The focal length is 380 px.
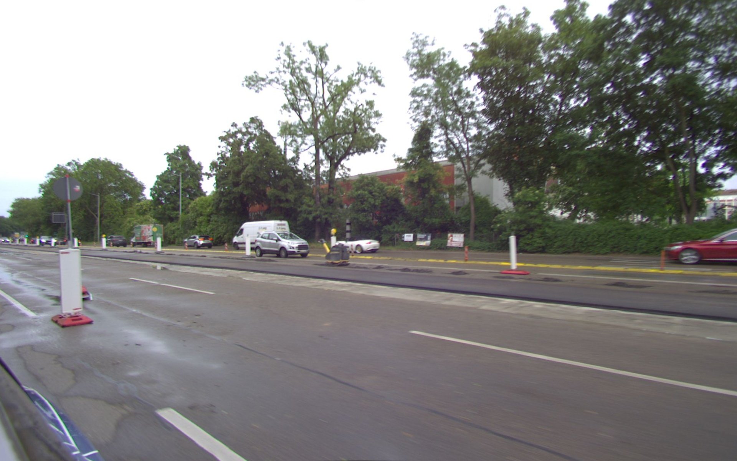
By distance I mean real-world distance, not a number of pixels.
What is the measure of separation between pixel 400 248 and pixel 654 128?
644 inches

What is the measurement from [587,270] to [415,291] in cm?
793

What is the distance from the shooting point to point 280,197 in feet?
118

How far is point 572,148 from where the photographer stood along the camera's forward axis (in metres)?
20.6

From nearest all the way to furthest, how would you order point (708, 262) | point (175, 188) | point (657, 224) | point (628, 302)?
point (628, 302) < point (708, 262) < point (657, 224) < point (175, 188)

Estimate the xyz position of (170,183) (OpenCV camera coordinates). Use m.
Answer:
(-27.46, -6.26, 54.57)

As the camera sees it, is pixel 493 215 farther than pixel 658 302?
Yes

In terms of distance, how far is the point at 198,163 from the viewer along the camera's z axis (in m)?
57.2

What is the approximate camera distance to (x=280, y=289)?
34.3 feet

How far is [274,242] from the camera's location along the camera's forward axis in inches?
909

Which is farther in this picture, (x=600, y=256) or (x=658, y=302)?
(x=600, y=256)

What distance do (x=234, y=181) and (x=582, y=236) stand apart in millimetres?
30348

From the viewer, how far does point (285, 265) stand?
17.6 metres

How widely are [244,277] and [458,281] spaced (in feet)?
25.2

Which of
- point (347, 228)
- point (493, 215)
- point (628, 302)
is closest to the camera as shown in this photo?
point (628, 302)

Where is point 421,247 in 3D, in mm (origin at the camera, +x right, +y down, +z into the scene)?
(4230, 1274, 27784)

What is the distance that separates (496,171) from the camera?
95.8ft

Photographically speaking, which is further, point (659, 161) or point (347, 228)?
point (347, 228)

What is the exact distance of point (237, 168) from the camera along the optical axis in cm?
3763

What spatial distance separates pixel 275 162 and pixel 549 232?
2418 cm

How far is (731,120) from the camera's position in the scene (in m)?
21.4

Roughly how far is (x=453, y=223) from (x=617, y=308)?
22.8 m

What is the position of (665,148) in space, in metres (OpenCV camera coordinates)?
(14.93, -3.88, 18.87)
